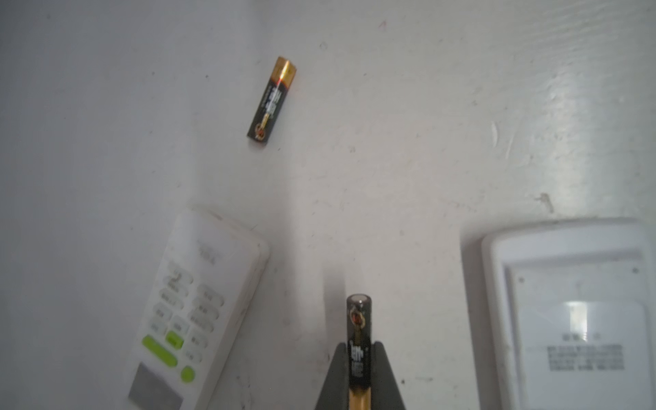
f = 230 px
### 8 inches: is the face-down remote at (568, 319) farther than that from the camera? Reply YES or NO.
NO.

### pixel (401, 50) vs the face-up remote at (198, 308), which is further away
I'd go with the face-up remote at (198, 308).

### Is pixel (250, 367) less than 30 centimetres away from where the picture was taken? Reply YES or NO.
YES.

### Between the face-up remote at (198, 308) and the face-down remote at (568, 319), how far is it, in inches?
About 7.3 inches, straight-line.

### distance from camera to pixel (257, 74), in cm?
It's 13.4 centimetres away.

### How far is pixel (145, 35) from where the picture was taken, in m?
About 0.155 metres from the camera.

